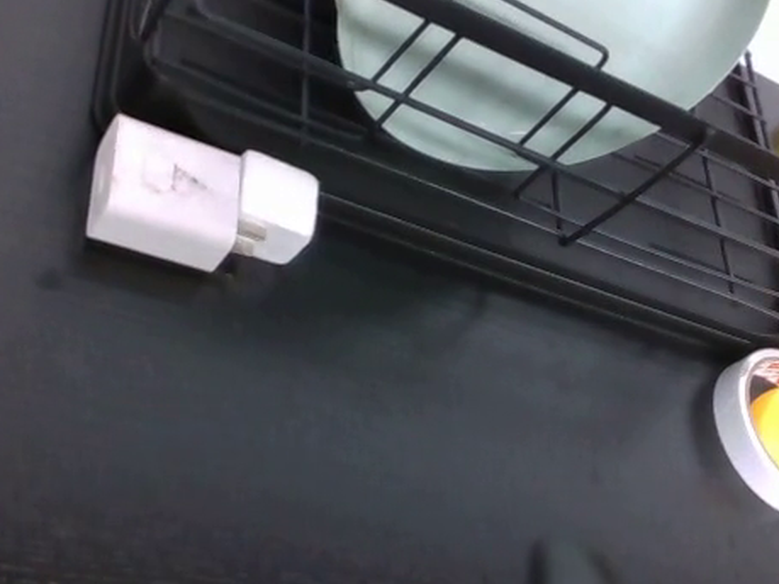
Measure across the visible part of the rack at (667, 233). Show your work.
True size ≈ 12.5 cm
Edge pixels: (469, 269), (546, 17)
Size in pixels = √((546 - 469)² + (269 - 17)²) = 264 px
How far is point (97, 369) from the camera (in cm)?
39.1
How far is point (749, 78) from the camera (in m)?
0.722
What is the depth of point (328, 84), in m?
0.494
